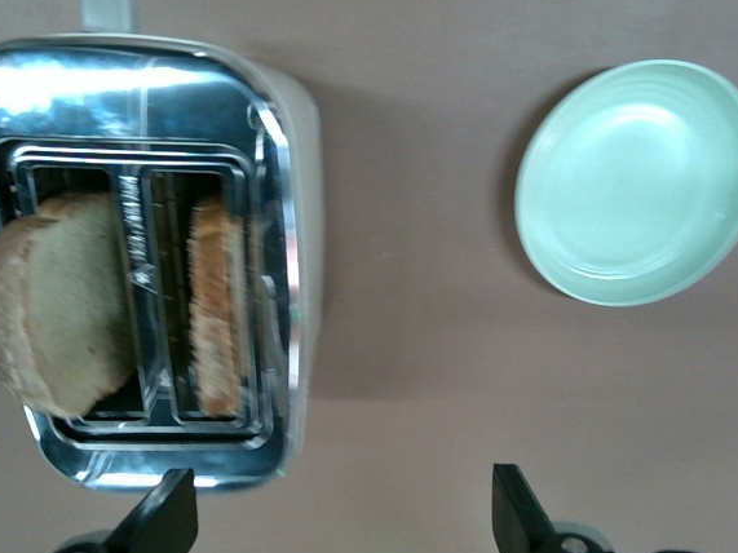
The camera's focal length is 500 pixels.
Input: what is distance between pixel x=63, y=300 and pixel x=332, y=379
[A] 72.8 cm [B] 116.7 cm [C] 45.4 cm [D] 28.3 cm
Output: D
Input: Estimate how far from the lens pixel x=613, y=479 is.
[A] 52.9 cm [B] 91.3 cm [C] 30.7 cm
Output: A
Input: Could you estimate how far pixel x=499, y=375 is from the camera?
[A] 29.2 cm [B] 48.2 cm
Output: B
